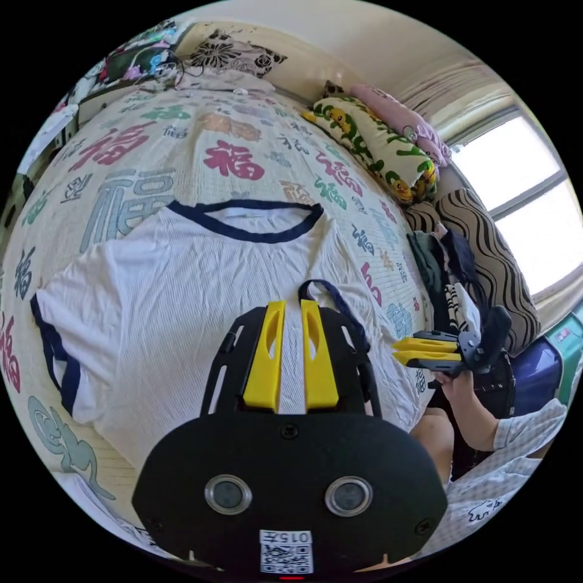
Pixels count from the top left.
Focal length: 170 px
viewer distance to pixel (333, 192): 41.1 cm
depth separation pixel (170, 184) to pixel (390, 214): 49.1 cm
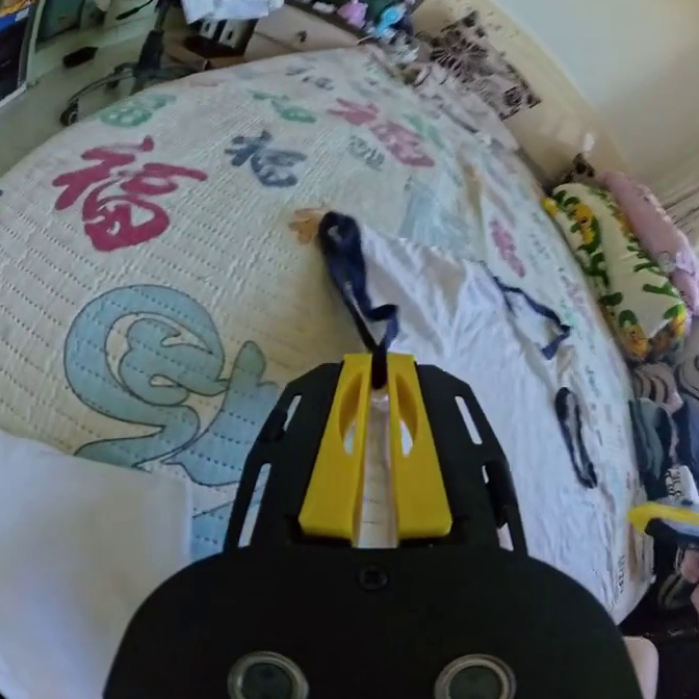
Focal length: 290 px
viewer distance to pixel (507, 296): 39.6 cm
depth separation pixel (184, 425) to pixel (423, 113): 51.4 cm
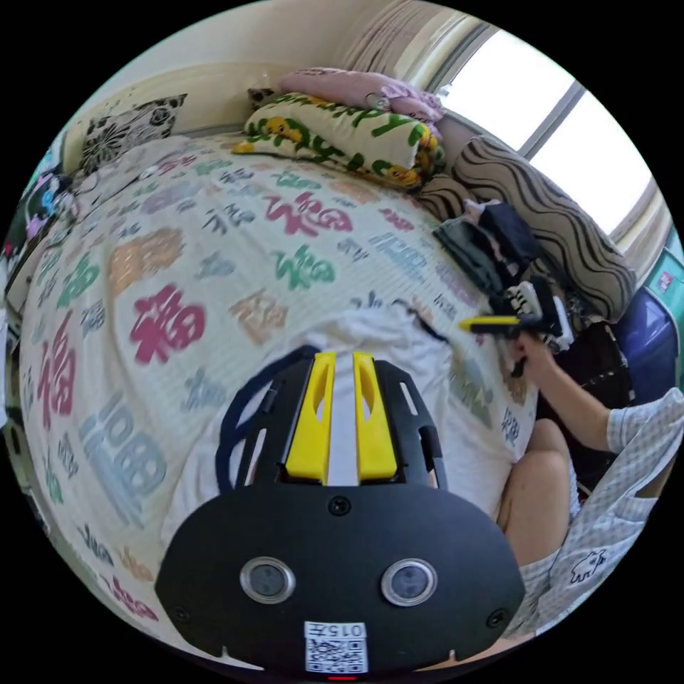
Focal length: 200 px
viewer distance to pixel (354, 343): 31.3 cm
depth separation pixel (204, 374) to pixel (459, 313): 23.5 cm
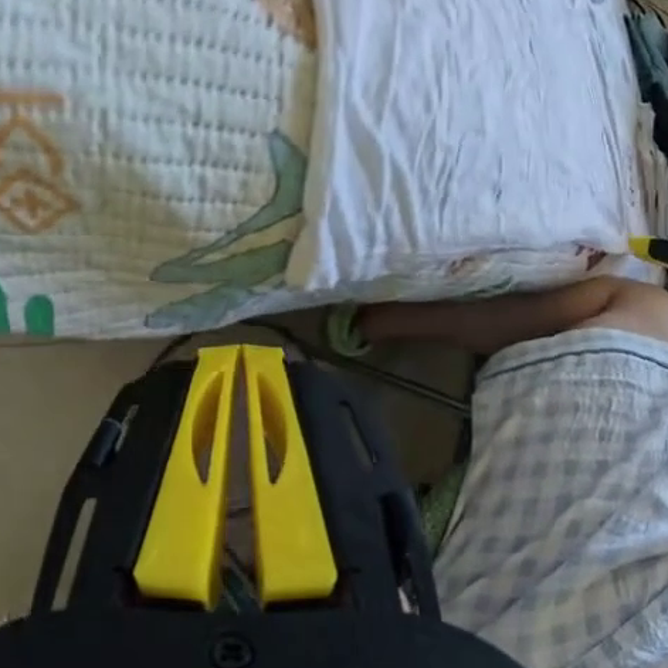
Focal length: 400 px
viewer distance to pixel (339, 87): 14.8 cm
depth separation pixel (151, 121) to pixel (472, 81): 9.6 cm
